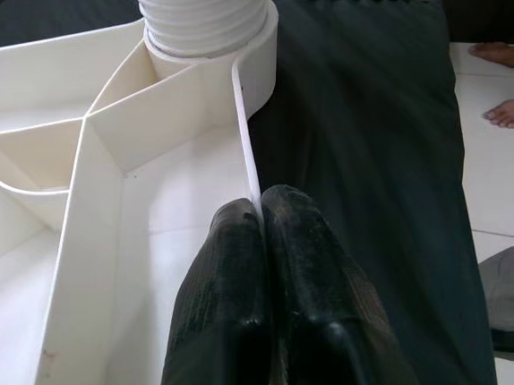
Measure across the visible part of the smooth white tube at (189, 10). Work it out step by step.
Physical size: about 5.4 cm
Endpoints: (141, 10), (266, 10)
Size in the image = 266 - 141 = 125 px
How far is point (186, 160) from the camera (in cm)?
17.5
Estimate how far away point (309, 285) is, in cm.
5.6
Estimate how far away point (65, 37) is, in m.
0.20
